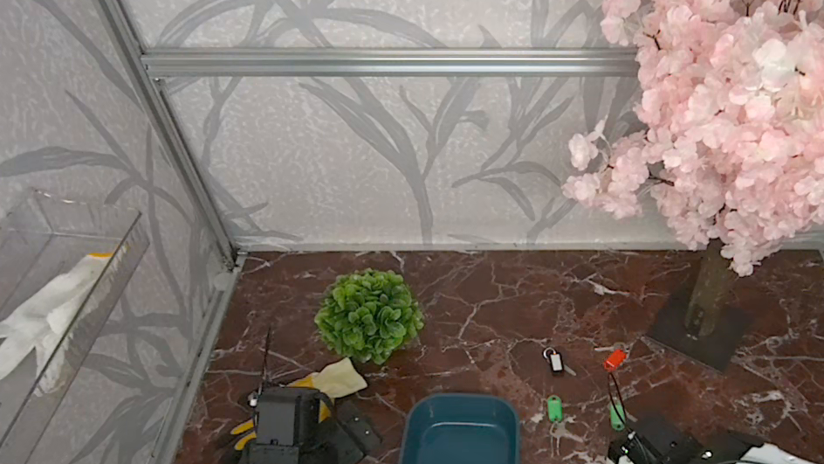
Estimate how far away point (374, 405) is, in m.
1.022
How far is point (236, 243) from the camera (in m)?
1.256
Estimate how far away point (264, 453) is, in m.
0.643
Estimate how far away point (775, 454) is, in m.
0.605
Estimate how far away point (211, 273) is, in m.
1.229
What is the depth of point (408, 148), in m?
1.101
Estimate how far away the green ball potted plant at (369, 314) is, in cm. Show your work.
Edges: (334, 279), (404, 350)
Actual size ≈ 15.1 cm
Size in the image = √((404 − 334)² + (350 − 279)²) = 100 px
Focal length ≈ 640 px
Depth = focal length × actual size ÷ size in the image = 640 × 15.1 ÷ 100 = 96.6 cm
